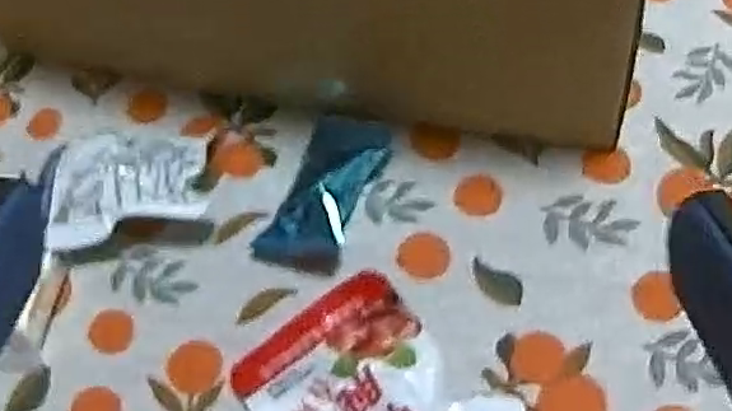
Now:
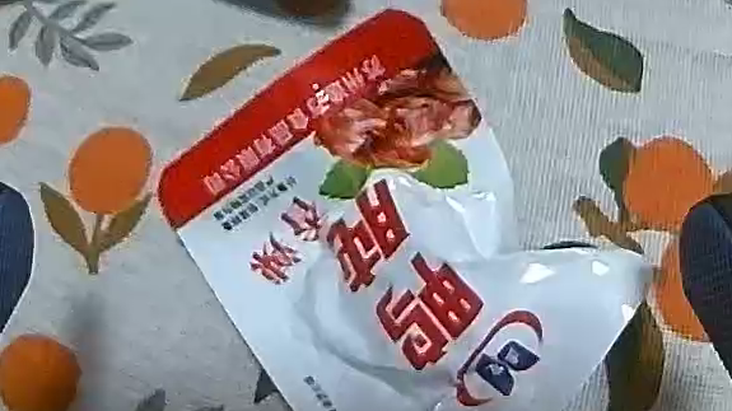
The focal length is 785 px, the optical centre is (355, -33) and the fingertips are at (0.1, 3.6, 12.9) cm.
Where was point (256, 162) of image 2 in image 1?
[290, 358]
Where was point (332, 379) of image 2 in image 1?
out of view
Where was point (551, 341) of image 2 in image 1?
out of view
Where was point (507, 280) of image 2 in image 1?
out of view
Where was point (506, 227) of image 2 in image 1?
[439, 387]
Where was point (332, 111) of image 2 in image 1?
[335, 327]
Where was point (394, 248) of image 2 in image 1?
[376, 401]
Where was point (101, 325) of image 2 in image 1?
out of view
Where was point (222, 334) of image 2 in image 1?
out of view
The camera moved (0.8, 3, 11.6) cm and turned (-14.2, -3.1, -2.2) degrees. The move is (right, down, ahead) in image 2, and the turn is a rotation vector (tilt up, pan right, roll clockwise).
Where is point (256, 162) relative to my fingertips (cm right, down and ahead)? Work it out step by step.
In image 1: (290, 358)
Lens distortion: too large to triangulate
Estimated depth ≈ 15.4 cm
Right of the camera = (x - centre x) × depth / focal length = (256 - 355) × 15.4 / 785 = -1.9 cm
Down from the camera = (y - centre y) × depth / focal length = (162 - (-33)) × 15.4 / 785 = 3.8 cm
Offset = (right, down, depth) - fingertips = (-1.9, 3.8, 15.4) - (0.1, 3.6, 12.9) = (-2.0, 0.2, 2.5) cm
Is that point where the fingertips would close? no
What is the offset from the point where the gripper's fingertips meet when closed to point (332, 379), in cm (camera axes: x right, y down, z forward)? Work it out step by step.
In image 1: out of view, so can't triangulate
Estimated depth ≈ 13.2 cm
Right of the camera ≈ -0.4 cm
Down from the camera ≈ 7.7 cm
Offset = (right, down, depth) - fingertips = (-0.4, 7.7, 13.2) - (0.1, 3.6, 12.9) = (-0.5, 4.1, 0.3) cm
Is that point where the fingertips would close? no
